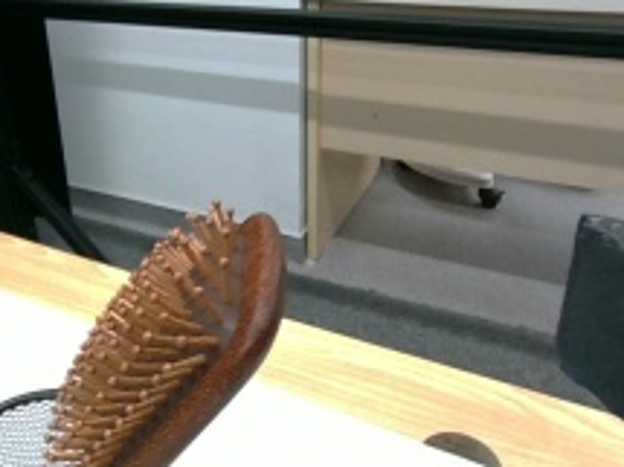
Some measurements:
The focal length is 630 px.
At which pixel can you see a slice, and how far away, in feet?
no slice visible
What's the camera's distance to the spot at (x=314, y=140), in feet?
approx. 4.9 ft
Estimate the depth separation of the spot at (x=329, y=33) relative to the spot at (x=619, y=259). Report lengths in feet.
approx. 3.1 ft
